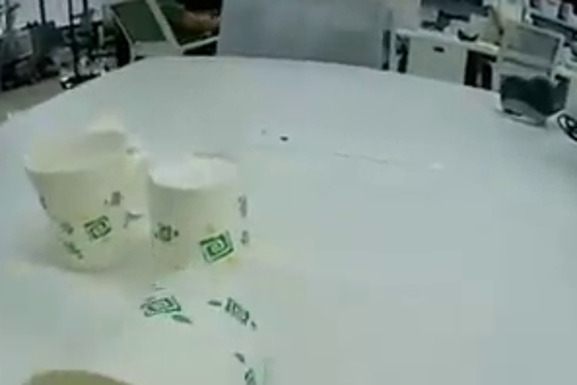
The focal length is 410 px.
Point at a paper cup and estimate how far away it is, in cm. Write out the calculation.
Location: (199, 205)
Edge pixels: (150, 216), (247, 206)
Size in pixels = √((247 − 150)² + (216 − 206)²) = 98 px
Physical size ≈ 5.4 cm
Distance from the camera = focal length × physical size ÷ size in pixels = 410 × 5.4 ÷ 98 = 22.6 cm
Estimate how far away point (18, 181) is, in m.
0.415
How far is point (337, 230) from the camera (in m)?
0.328
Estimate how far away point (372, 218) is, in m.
0.343
